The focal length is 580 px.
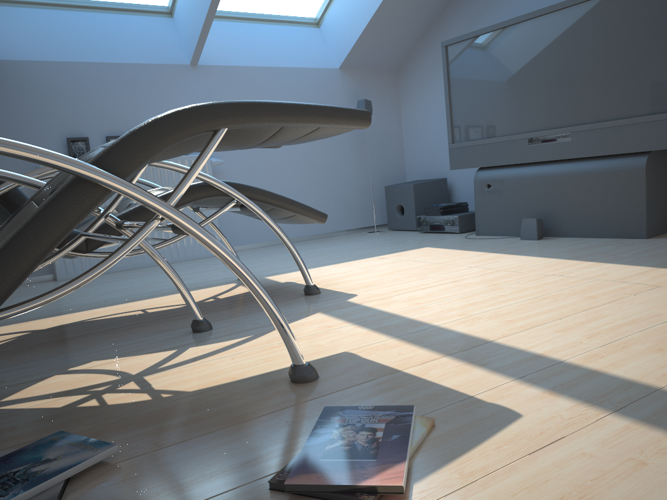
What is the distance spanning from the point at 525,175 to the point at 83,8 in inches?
136

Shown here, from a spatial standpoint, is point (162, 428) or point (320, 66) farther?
point (320, 66)

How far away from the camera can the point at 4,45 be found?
388 centimetres

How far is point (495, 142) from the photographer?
4048 mm

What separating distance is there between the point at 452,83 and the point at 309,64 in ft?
4.62

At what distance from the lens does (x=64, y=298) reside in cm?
318

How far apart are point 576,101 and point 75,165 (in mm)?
3215

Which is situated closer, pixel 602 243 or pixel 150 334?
pixel 150 334

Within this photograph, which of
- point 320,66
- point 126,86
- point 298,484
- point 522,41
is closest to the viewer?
point 298,484

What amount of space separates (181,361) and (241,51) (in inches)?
144

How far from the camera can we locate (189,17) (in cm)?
436

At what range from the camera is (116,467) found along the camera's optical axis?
109 centimetres

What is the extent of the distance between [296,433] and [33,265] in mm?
631

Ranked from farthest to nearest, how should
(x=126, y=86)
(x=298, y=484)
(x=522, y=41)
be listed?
(x=126, y=86) → (x=522, y=41) → (x=298, y=484)

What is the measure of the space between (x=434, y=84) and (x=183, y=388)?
4.34 m

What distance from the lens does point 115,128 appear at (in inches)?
166

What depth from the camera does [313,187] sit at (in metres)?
5.14

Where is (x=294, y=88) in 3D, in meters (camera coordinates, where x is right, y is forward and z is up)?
(-0.34, 4.99, 1.40)

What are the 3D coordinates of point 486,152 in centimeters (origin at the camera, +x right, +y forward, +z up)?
(109, 411, 69)

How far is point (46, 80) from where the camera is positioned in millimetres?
3969

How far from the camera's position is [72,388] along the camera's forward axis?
159 cm

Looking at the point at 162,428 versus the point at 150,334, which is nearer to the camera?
the point at 162,428

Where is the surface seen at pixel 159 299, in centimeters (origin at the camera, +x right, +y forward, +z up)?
(-86, 285, -25)
